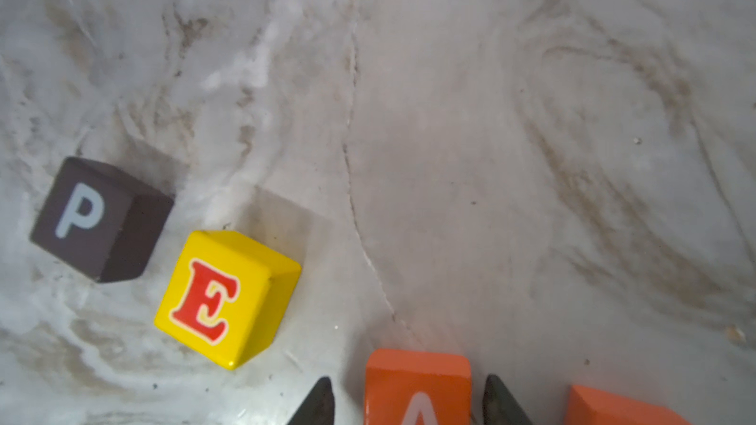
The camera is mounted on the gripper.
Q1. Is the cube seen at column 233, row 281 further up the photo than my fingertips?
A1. Yes.

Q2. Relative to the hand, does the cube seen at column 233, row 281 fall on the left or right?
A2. That's left.

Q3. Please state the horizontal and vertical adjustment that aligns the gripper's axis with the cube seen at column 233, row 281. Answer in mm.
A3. It's 50 millimeters to the left and 32 millimeters up in the gripper's frame.

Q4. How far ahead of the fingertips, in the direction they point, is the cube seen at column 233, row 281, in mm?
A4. About 8 millimeters.

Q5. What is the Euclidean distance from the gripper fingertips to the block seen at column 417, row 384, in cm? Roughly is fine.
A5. 1 centimeter.

